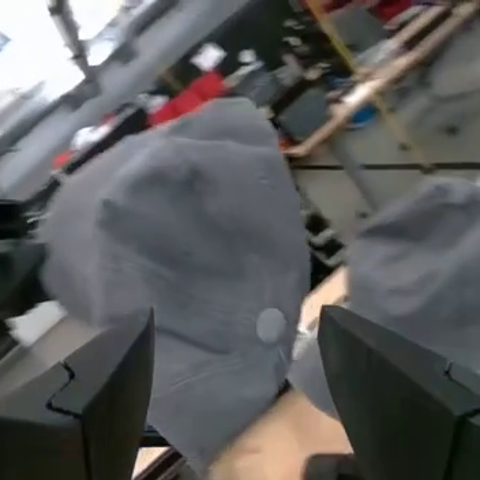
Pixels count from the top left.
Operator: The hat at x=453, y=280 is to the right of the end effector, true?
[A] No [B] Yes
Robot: [B] Yes
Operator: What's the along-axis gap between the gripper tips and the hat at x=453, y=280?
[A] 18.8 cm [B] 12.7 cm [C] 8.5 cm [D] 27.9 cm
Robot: [A] 18.8 cm
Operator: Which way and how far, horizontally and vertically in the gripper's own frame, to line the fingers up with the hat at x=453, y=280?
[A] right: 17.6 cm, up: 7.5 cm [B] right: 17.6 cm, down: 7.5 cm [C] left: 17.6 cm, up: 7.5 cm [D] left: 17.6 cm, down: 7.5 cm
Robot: [B] right: 17.6 cm, down: 7.5 cm
